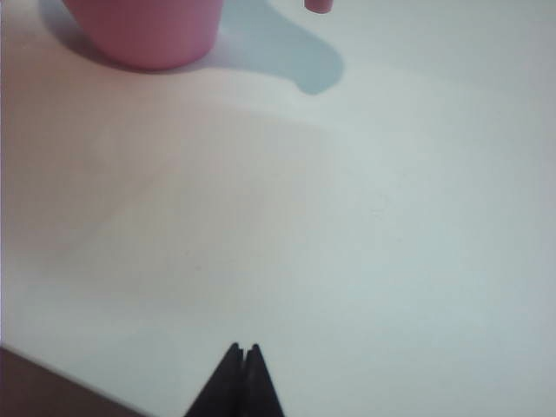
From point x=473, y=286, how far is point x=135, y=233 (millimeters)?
141 millimeters
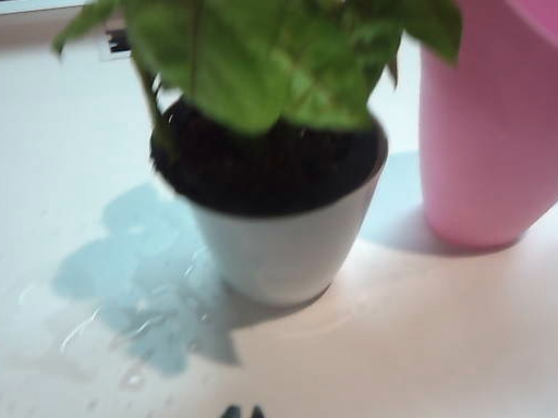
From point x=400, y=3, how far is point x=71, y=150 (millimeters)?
367 millimeters
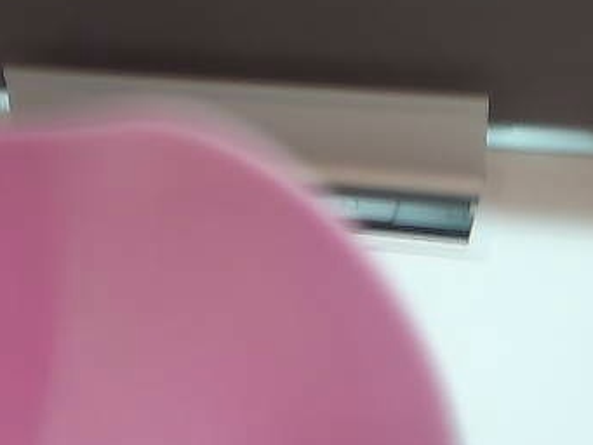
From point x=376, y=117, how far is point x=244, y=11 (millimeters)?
124 millimeters
